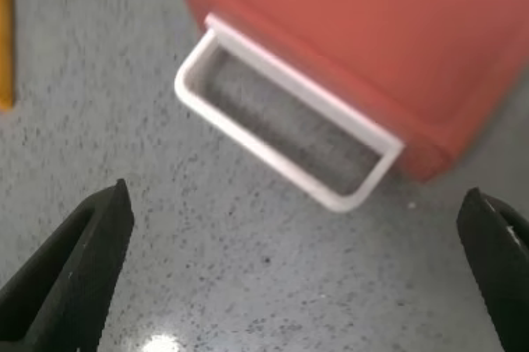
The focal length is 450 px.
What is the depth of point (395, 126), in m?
0.253
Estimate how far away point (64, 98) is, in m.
0.356
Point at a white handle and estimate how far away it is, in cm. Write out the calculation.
Pixel: (222, 37)
Endpoints: (190, 54), (376, 182)
Size in pixels = sqrt((376 - 190)**2 + (182 - 54)**2) = 226 px
True size ~ 14.8 cm
Depth = focal length * true size / size in pixels = 450 * 14.8 / 226 = 29.5 cm
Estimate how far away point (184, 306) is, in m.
0.326
